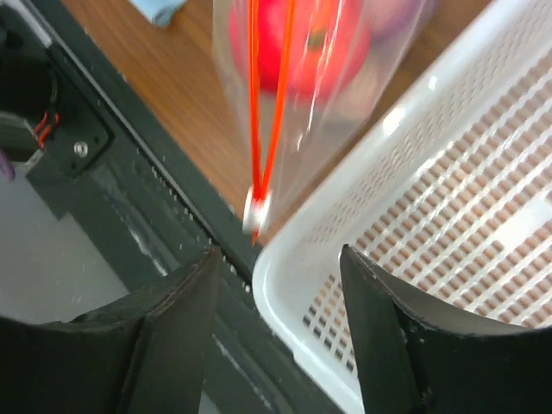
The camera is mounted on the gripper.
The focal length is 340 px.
Measured from the camera, the surface at [490, 139] is 0.275 metres away.
The surface at [483, 101] appears at a camera distance of 0.272 metres.
Of the surface at [501, 66] and the surface at [233, 275], the one with the larger depth is the surface at [233, 275].
